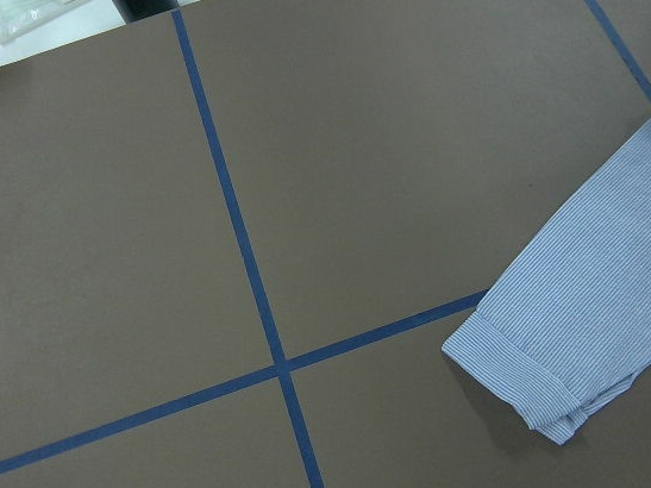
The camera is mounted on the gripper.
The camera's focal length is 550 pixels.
viewer distance to point <590, 231>: 471 mm
point <224, 114> z distance from camera: 548 mm
d(point <224, 114>, point <101, 393>): 279 mm
point <354, 192>-point <163, 485> closer to camera: Point <163, 485>
